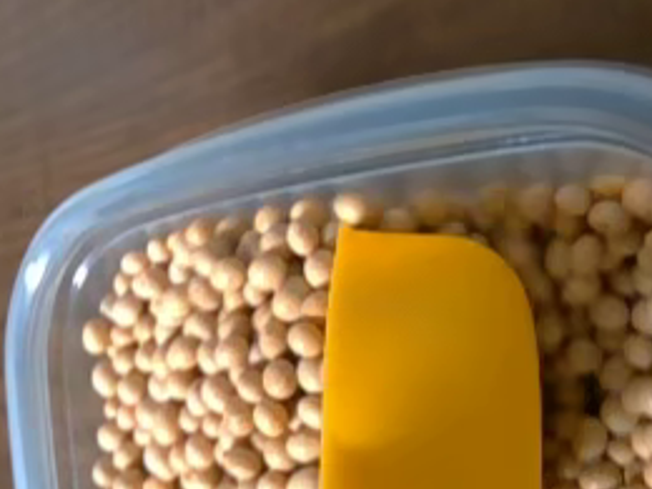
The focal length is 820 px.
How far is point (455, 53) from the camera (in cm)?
18.8
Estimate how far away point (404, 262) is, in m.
0.12
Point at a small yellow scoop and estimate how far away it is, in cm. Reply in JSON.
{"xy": [435, 415], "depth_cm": 11.2}
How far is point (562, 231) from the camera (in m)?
0.12
